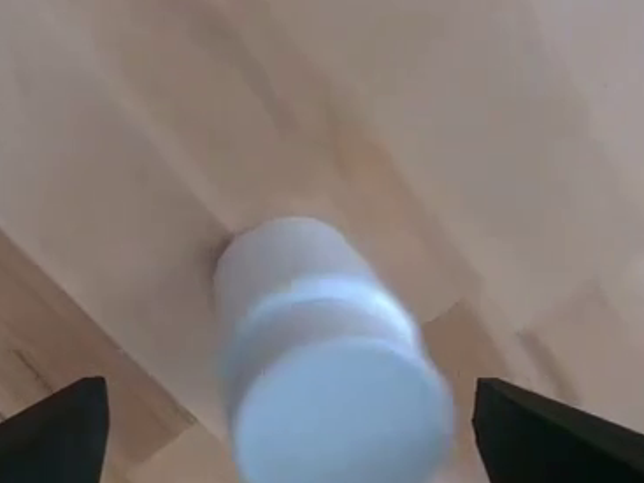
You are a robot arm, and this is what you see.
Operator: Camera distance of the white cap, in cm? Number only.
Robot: 8.8
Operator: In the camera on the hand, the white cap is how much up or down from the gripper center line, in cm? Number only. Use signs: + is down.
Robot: -1.2
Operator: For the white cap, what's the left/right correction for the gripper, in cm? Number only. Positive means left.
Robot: -0.4
